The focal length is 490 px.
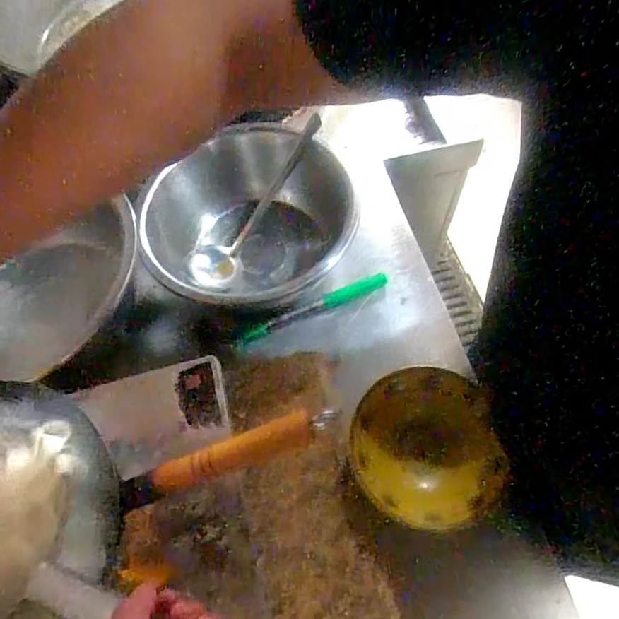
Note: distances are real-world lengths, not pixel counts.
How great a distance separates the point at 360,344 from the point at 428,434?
0.18 meters

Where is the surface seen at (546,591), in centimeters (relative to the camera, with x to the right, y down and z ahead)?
(28.5, 34.0, 59.2)

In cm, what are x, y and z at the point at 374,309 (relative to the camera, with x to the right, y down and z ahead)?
(10.4, -0.1, 79.1)

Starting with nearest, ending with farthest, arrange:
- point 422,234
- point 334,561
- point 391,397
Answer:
point 334,561
point 391,397
point 422,234

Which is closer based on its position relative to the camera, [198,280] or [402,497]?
[402,497]

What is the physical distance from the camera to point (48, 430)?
1.604ft

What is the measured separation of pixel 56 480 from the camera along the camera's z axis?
0.46 m

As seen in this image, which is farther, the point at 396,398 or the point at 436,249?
the point at 436,249

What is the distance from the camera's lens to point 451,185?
114.0 centimetres

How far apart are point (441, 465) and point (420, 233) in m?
0.74

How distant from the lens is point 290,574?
57.4 centimetres

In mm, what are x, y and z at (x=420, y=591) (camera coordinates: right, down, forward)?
(132, 334, 583)

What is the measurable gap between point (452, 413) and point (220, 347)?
343 millimetres

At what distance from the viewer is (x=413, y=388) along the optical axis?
2.105ft

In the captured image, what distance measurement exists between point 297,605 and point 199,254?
52.4 cm

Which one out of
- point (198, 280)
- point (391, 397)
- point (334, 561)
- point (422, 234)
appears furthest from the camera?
point (422, 234)

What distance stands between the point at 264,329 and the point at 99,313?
36.1 centimetres

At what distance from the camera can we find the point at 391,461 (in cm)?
63.6

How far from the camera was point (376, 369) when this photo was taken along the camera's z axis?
29.40 inches

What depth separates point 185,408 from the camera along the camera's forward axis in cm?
62.4

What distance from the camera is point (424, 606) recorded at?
1.911 ft

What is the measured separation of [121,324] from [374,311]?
38.4 centimetres
